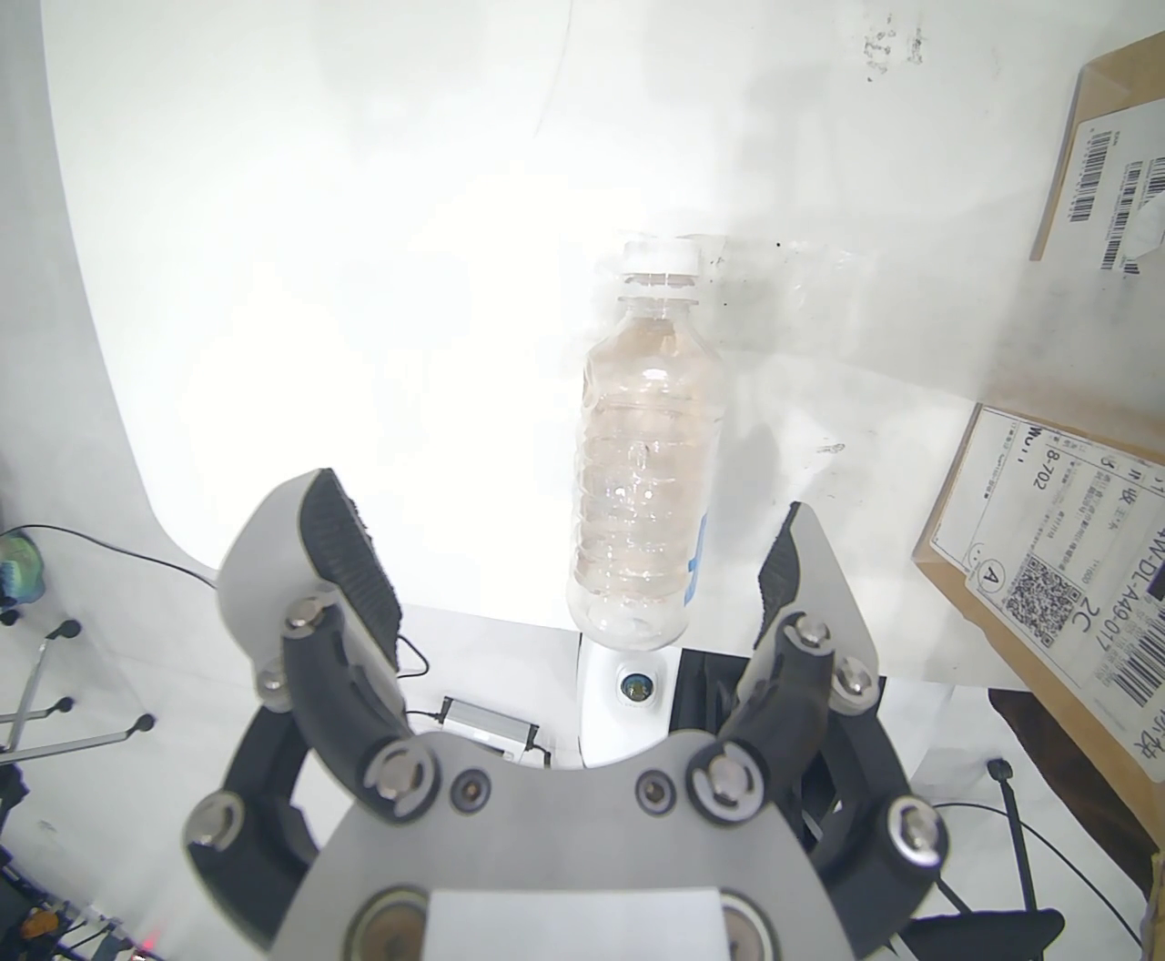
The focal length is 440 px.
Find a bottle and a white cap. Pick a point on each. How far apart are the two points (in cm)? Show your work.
Bottle: pixel (653, 381), depth: about 16.9 cm
White cap: pixel (661, 255), depth: about 15.7 cm
Difference in the image plane: about 4.4 cm
Depth difference = 16.9 - 15.7 = 1.2 cm
Total distance = sqrt(difference in the image plane^2 + depth difference^2) = sqrt(4.4^2 + 1.2^2) = 4.6 cm
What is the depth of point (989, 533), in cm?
18.6
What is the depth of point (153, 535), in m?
1.216
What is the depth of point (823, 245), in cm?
18.2
